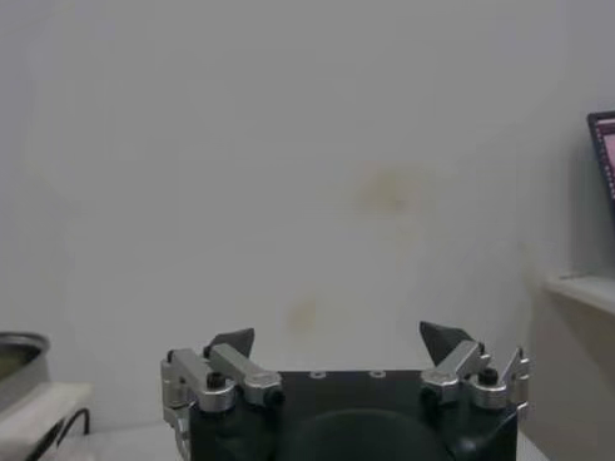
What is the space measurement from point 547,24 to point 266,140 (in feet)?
1.639

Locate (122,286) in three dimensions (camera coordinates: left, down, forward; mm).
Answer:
(285, 86, 639)

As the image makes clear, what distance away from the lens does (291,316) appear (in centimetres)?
65.8

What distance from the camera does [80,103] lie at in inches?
24.31

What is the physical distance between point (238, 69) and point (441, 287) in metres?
0.471

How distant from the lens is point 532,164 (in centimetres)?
67.5

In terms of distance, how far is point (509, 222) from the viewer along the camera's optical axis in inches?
26.68

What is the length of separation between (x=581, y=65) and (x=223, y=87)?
588mm

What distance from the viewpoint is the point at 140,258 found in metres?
0.638

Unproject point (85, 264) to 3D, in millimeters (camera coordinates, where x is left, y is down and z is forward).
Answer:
(337, 53, 634)

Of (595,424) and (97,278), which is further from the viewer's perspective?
(595,424)

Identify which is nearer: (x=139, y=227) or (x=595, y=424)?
(x=139, y=227)

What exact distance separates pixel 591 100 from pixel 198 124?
64.7 centimetres

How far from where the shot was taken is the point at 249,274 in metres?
0.650

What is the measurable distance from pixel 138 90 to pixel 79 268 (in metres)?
0.282

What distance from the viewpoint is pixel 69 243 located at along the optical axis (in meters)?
0.630

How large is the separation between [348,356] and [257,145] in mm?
366

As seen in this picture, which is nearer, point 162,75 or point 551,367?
point 162,75

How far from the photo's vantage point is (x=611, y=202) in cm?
62.6

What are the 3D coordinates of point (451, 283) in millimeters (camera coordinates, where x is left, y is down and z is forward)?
(-239, 88, 676)

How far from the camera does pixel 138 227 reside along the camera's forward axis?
635 mm
